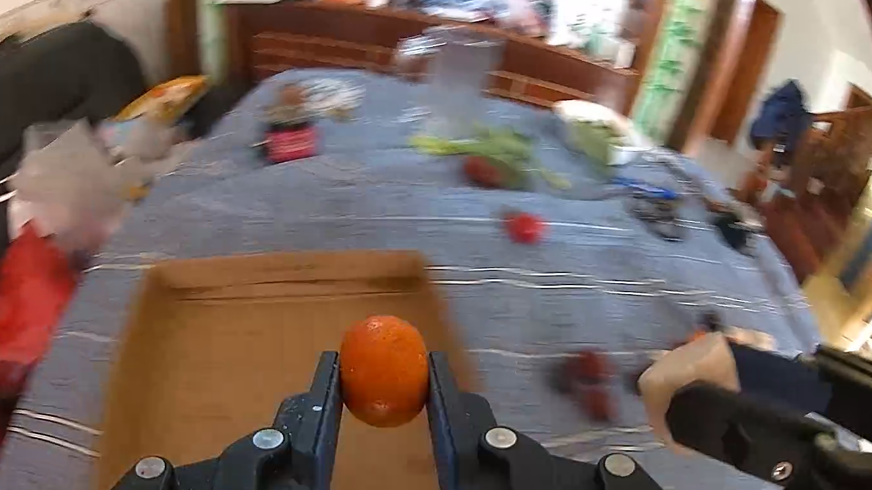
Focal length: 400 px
* **the orange mandarin measured width:** 1.0 in
* **the orange mandarin z-depth:** 4.2 in
* **dist the open brown cardboard box @ (233,341) to the cherry tomato @ (525,226):** 10.7 in
* **measured depth of the cherry tomato:** 14.0 in
